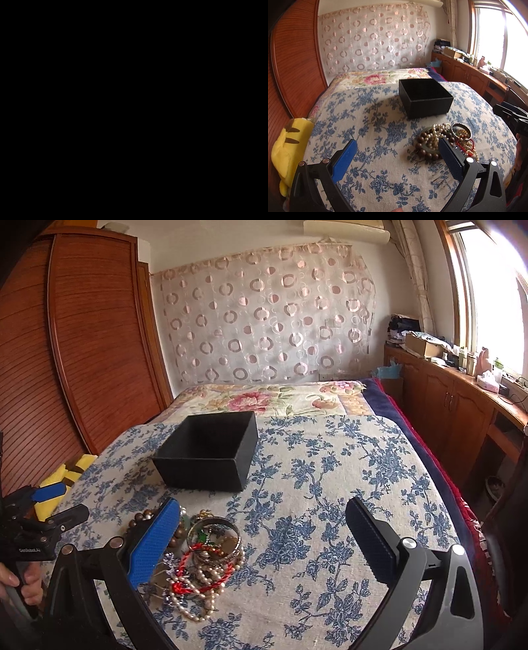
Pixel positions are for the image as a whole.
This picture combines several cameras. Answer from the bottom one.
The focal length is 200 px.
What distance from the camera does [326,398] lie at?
3.886 ft

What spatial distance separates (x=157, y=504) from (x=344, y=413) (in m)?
0.98

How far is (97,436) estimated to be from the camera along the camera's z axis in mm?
792

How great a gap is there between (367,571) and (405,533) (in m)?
0.07

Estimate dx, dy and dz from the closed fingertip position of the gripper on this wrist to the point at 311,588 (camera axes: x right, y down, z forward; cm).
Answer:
(4.4, 9.7, 2.0)

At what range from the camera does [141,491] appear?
0.28m

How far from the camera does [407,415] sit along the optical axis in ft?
4.81

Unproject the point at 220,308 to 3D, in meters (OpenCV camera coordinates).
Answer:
(-0.447, -1.404, 1.748)

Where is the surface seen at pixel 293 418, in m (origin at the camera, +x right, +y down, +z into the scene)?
(0.063, -0.050, 0.411)

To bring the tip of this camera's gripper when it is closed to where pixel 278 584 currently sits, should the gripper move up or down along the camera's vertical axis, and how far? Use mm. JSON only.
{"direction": "down", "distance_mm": 96}

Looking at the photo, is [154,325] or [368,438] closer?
[368,438]

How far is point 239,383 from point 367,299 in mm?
1702

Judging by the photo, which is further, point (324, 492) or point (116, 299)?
point (116, 299)

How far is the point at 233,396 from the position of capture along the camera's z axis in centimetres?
136.8

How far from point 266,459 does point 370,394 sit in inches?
44.30

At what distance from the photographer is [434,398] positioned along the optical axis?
41.37 inches

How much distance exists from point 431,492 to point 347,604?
192 millimetres

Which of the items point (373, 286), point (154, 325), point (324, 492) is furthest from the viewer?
point (154, 325)

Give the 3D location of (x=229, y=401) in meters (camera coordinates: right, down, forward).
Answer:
(-0.221, -0.275, 1.319)

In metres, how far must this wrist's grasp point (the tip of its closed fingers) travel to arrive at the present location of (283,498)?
0.13

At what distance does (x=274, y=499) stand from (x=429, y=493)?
21.7 cm

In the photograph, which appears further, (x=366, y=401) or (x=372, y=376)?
(x=372, y=376)

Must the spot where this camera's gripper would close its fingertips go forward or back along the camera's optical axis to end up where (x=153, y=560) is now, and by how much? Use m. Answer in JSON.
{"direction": "back", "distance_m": 0.060}

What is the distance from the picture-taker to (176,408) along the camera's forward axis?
4.052ft

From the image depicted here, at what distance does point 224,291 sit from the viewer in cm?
163.6

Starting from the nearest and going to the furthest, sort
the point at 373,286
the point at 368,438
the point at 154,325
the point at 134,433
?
the point at 368,438 → the point at 134,433 → the point at 373,286 → the point at 154,325

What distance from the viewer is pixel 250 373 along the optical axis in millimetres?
2134
